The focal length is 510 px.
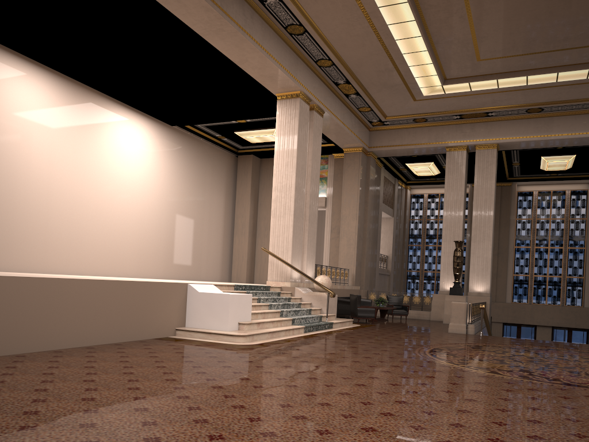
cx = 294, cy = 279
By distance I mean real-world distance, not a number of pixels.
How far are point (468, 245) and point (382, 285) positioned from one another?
506 centimetres

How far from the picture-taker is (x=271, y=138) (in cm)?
1849

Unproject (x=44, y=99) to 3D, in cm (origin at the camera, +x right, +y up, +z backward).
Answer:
(-648, 465, -1314)

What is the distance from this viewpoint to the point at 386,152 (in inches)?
774

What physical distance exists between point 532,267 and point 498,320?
9.92 ft

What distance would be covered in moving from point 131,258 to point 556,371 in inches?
506

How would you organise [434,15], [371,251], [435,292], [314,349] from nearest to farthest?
[314,349], [434,15], [371,251], [435,292]

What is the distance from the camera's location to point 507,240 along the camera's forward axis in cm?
2385

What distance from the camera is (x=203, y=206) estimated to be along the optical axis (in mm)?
19737

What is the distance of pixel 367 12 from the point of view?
11528mm

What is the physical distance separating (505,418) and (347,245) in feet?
49.7

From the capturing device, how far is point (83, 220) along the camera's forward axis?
47.4 ft

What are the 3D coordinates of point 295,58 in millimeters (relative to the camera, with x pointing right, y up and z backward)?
(38, 5810, -13379)

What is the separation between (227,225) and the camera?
2132 centimetres

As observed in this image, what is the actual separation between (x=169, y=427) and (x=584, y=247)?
2415 centimetres

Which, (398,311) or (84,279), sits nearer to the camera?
(84,279)

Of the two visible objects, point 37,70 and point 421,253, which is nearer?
point 37,70

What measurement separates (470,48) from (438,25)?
158 cm

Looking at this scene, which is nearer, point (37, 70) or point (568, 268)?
point (37, 70)

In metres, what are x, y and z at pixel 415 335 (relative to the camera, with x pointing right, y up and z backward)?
(2.82, -1.32, -11.80)

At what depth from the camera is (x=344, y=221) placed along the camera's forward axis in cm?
1937

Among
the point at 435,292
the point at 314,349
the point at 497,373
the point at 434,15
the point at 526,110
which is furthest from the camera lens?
the point at 435,292

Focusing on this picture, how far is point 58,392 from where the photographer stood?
4442 mm
